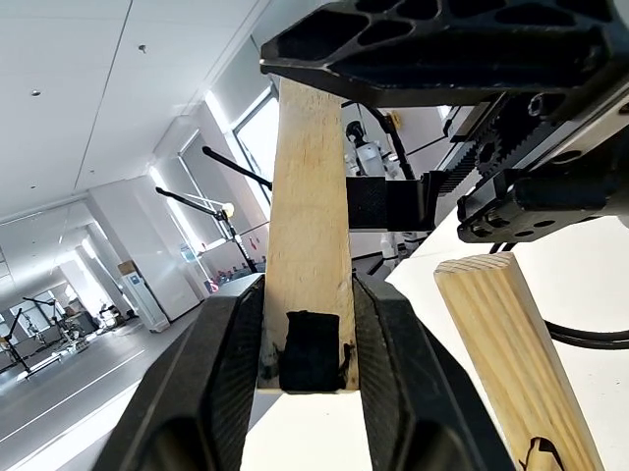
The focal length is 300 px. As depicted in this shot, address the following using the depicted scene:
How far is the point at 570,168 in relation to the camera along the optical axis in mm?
94

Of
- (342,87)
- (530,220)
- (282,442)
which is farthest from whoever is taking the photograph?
(282,442)

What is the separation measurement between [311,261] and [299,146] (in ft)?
0.163

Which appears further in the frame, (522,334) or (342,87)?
(522,334)

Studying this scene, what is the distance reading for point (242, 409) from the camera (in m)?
0.070

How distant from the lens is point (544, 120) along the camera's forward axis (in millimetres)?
82

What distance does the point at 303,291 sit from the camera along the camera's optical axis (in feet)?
0.301

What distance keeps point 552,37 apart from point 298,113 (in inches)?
3.30

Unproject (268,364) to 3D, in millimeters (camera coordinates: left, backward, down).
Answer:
(13, -84, 30)

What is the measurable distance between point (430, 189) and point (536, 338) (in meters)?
0.085

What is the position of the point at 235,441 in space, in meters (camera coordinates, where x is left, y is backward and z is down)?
(0.017, -0.065, 0.040)

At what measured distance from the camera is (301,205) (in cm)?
10.5

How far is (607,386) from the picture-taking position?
0.956 feet

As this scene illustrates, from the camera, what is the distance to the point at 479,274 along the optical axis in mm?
142

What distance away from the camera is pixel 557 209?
0.301 feet

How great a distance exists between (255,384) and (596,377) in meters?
0.394

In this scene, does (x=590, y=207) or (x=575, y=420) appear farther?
(x=575, y=420)

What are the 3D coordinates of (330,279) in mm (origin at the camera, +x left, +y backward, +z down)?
(-5, -94, 7)

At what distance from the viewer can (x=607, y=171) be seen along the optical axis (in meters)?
0.094

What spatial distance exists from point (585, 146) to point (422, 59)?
0.056 meters

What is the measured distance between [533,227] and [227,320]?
107mm

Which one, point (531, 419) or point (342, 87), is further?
point (531, 419)

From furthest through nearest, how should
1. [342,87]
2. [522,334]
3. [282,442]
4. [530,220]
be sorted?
1. [282,442]
2. [522,334]
3. [530,220]
4. [342,87]
